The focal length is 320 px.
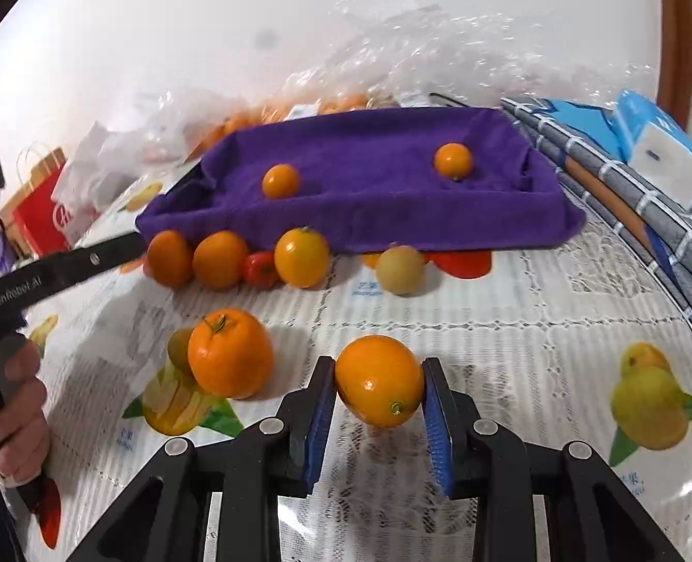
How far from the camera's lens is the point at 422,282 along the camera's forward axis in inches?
7.17

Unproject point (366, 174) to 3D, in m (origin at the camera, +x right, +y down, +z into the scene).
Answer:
(0.018, -0.096, 0.278)

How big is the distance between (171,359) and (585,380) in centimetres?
21.4

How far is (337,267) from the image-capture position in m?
0.204

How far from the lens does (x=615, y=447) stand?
0.283 ft

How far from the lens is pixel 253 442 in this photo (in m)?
0.072

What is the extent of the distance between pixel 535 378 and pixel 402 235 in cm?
11.3

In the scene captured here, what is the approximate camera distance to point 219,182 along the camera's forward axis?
1.043ft

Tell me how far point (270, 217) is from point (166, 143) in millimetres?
332

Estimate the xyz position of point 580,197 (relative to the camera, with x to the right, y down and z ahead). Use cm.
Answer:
(19.4, -7.2, 20.8)

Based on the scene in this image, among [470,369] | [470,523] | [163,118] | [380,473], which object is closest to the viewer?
[470,523]

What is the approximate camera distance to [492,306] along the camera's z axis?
159mm

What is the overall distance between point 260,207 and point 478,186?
0.164m

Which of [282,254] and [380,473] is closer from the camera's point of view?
[380,473]

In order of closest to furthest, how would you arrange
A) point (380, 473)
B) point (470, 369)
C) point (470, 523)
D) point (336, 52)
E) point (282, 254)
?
point (470, 523), point (380, 473), point (470, 369), point (282, 254), point (336, 52)

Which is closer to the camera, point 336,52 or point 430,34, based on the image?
point 430,34

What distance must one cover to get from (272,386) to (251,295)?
0.071 meters

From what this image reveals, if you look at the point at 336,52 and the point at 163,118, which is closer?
the point at 163,118

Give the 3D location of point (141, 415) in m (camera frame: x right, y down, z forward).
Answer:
(-0.118, 0.074, 0.141)

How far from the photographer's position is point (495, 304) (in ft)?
0.523

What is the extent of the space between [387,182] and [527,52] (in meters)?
0.362

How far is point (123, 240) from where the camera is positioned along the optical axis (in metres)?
0.158

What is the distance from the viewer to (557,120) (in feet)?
0.737
